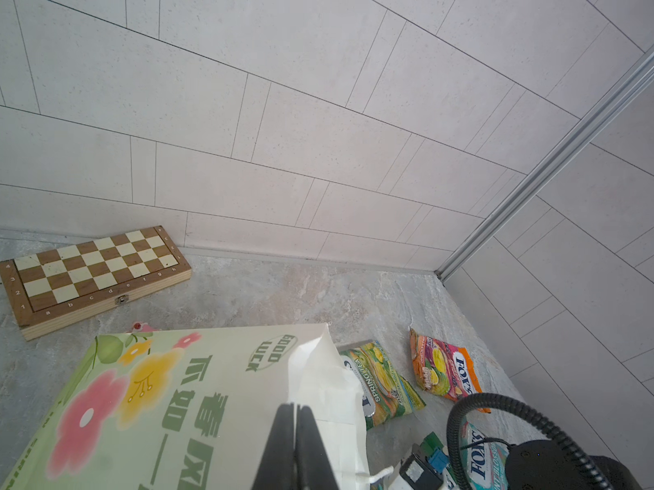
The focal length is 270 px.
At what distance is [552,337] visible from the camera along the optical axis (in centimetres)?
72.1

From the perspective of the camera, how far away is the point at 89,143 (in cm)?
38.7

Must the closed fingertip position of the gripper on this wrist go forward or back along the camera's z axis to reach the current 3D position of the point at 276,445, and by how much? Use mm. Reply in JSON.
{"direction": "back", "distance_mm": 21}

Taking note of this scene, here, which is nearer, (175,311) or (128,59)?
(128,59)

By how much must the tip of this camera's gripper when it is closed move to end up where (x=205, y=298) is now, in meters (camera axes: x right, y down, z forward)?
(-0.214, 0.037, 0.389)

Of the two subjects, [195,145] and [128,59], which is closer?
[128,59]

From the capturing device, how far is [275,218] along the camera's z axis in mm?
608

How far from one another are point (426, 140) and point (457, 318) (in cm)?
45.4

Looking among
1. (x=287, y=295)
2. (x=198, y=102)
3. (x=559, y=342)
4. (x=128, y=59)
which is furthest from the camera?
(x=559, y=342)

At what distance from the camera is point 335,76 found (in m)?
0.46

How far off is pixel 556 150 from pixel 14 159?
1.08 m

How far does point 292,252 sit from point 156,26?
1.536 feet

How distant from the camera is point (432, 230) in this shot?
0.82m

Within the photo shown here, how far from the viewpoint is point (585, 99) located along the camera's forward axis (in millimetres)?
675

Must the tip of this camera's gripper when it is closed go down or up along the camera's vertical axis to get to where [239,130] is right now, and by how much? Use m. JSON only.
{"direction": "up", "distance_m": 0.237}

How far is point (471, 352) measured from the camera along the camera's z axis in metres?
0.72

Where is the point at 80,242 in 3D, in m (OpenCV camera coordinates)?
(-0.460, -0.006, 0.455)

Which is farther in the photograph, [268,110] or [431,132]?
[431,132]

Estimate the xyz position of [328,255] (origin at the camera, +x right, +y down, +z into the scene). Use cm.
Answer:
(-0.4, 2.9, 74.3)

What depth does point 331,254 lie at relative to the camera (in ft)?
2.45

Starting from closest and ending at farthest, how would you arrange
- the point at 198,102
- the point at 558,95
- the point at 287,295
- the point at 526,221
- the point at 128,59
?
the point at 128,59, the point at 198,102, the point at 287,295, the point at 558,95, the point at 526,221

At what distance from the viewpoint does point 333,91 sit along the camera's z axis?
478 millimetres

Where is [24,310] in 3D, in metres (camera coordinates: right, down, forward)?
(-0.399, 0.079, 0.306)

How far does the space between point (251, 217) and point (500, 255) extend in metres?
0.69

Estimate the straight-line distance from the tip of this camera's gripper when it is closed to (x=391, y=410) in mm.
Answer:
445

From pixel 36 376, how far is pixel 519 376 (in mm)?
985

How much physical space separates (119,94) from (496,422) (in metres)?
0.87
